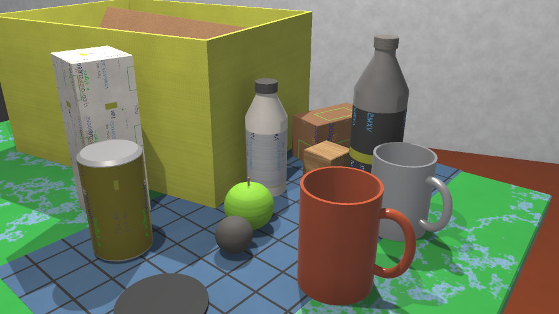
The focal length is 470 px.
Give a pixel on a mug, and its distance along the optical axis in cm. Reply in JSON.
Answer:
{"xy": [344, 235], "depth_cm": 42.4}

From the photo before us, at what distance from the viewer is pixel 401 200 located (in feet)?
1.76

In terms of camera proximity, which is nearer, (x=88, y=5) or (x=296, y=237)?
(x=296, y=237)

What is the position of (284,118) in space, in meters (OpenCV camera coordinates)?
(0.006, -0.051, 0.619)

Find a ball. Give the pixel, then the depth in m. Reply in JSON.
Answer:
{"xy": [234, 234], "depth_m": 0.508}

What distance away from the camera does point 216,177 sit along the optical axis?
1.999 ft

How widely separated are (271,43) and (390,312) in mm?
399

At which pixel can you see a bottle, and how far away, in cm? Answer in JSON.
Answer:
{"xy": [378, 104], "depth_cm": 58.0}

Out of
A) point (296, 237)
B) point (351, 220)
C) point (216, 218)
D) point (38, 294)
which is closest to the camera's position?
point (351, 220)

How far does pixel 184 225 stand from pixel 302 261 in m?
0.19

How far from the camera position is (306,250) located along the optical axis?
1.483ft

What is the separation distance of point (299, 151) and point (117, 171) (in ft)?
1.16

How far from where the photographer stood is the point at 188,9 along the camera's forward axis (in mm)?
880

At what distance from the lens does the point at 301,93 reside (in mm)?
801

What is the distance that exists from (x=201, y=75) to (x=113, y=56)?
0.10 m

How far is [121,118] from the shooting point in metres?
0.55

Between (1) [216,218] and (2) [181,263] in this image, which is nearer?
(2) [181,263]

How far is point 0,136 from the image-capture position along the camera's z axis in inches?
33.43

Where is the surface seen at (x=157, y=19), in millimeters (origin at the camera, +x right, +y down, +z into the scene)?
(-195, -221, 751)

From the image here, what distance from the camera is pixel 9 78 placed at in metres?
0.73
